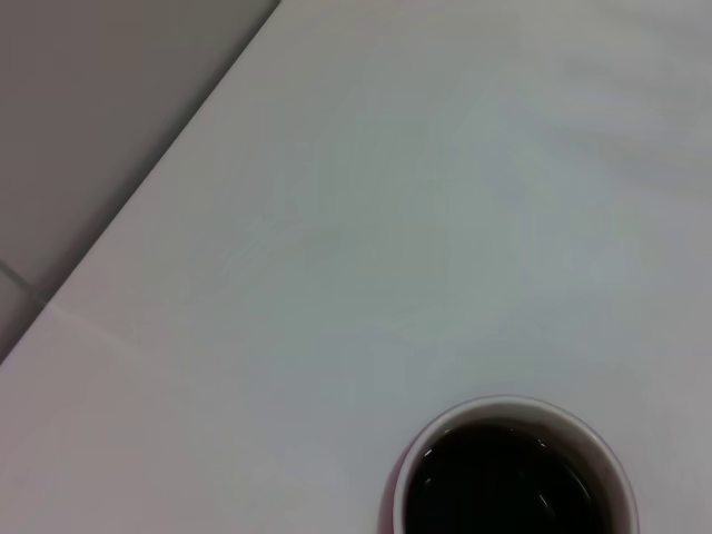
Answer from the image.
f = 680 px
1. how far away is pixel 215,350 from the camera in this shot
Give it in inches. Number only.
13.8
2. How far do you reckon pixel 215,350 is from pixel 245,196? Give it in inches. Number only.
3.7
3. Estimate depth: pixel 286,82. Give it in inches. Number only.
16.8
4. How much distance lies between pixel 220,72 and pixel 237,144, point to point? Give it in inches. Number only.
2.5
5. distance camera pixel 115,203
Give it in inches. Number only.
15.9
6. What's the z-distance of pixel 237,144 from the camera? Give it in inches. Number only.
16.1
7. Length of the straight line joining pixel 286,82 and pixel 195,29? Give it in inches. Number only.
2.4
